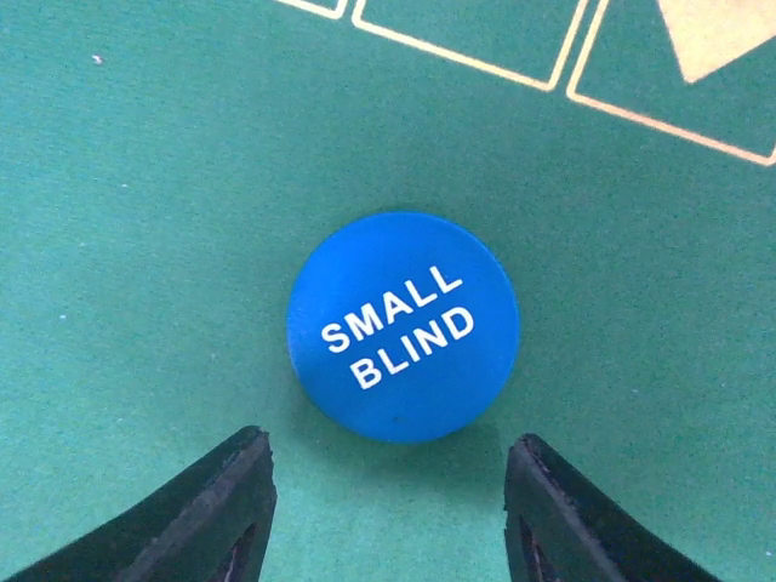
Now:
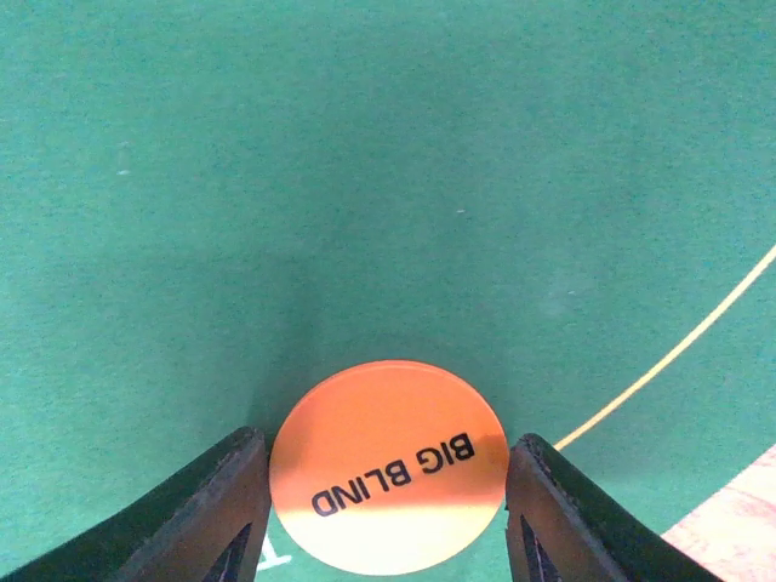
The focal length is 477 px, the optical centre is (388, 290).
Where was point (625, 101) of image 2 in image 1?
out of view
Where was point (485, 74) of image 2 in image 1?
out of view
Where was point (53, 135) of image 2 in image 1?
[725, 512]
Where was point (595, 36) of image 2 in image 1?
out of view
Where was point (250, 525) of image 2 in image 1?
on the gripper
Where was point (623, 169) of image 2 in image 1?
out of view
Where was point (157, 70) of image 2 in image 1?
out of view
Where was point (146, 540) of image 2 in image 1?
on the gripper
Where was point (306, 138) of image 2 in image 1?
out of view
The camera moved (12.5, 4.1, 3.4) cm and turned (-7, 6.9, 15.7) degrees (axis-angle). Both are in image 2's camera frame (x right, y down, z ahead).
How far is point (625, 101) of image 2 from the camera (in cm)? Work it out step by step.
Match in image 1: out of view, so can't triangulate
Depth ≈ 8.7 cm
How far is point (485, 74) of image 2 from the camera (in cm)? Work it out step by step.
Match in image 1: out of view, so can't triangulate
Depth ≈ 8.4 cm
